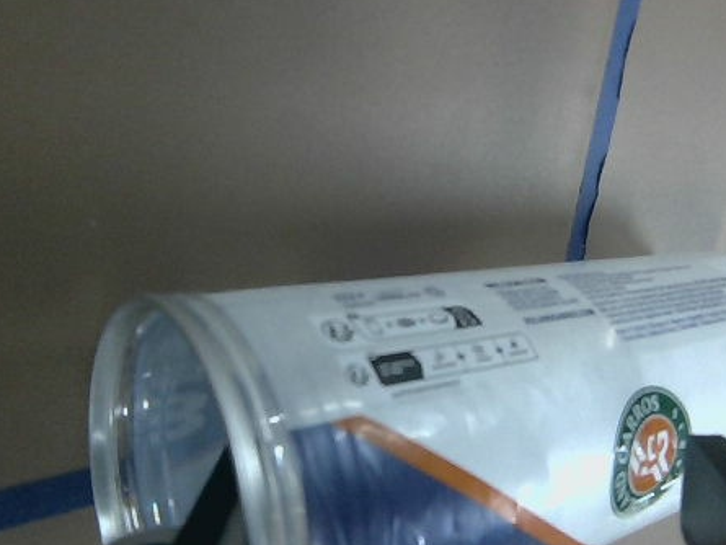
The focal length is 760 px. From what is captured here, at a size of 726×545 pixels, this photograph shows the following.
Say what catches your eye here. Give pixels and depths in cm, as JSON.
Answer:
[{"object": "round logo", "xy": [653, 449], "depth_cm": 16.6}]

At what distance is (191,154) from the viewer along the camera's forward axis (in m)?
0.17

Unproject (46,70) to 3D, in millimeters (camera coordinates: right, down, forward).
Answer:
(-57, -37, 144)

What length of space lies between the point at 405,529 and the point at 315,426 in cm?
2.4

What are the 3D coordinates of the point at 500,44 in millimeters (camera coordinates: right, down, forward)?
(37, -61, 202)

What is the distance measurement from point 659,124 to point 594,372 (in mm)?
129

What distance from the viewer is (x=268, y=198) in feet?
0.59

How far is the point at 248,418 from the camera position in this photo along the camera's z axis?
0.384ft

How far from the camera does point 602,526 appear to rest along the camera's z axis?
16.2 cm

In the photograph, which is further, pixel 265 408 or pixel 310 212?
pixel 310 212

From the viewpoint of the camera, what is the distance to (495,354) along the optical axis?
0.484ft

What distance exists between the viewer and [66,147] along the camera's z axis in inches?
5.91

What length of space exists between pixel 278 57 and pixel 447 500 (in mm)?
99

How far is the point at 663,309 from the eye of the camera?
18.7cm

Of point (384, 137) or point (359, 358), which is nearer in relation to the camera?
point (359, 358)

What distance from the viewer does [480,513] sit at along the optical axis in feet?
0.44

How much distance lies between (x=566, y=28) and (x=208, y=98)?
109 mm

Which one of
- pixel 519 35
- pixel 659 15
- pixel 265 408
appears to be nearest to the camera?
pixel 265 408
